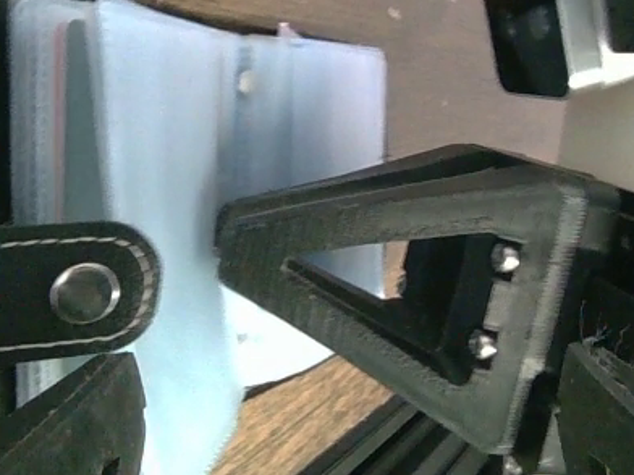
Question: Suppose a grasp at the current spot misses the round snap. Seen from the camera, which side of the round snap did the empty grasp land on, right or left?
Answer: Right.

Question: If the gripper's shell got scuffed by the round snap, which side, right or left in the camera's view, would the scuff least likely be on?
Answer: Right.

